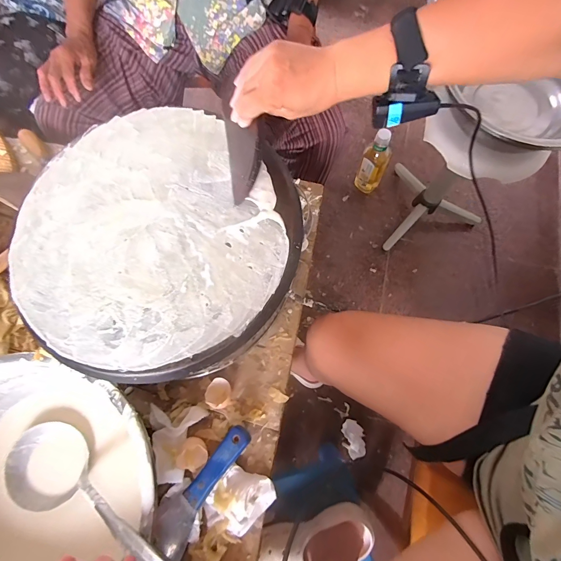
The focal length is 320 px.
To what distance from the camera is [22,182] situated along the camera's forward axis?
588 millimetres

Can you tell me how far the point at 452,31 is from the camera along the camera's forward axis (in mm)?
274

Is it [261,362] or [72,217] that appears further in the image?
[261,362]

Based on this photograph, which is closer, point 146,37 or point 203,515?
point 203,515

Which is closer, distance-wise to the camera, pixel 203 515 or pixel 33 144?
pixel 203 515

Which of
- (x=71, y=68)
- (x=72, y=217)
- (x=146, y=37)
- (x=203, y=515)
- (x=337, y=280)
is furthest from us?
(x=337, y=280)

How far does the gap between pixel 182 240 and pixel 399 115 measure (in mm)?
294

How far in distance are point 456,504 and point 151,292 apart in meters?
0.54

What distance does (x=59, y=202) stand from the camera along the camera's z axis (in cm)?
42.8

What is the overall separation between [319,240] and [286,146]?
41.2 centimetres

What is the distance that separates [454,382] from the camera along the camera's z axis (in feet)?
1.35

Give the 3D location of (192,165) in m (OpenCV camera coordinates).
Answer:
(-0.117, -0.154, 0.431)

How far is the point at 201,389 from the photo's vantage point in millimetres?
505

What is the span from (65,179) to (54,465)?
0.41 m

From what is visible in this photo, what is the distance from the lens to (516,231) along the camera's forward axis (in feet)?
3.41

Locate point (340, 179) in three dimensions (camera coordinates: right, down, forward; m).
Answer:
(0.213, -0.356, 1.117)

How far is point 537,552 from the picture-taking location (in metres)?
0.23

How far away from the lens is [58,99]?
625 millimetres

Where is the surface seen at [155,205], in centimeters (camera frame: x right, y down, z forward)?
(-16.0, -9.7, 41.3)

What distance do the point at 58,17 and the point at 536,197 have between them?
1.51m

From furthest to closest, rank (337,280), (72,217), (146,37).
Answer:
(337,280), (146,37), (72,217)

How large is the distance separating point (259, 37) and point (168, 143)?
396mm

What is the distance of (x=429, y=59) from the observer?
11.48 inches
